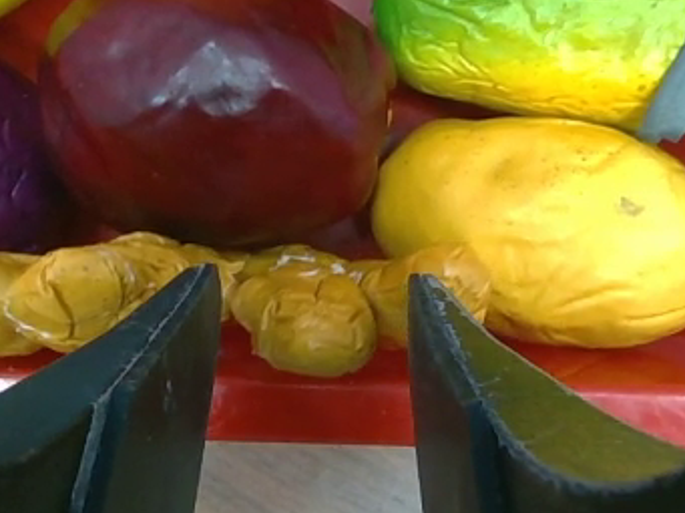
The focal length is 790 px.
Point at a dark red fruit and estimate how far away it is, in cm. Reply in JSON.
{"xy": [213, 97], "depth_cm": 15.0}
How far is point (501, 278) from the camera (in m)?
0.178
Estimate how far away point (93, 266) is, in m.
0.148
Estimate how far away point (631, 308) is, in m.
0.177
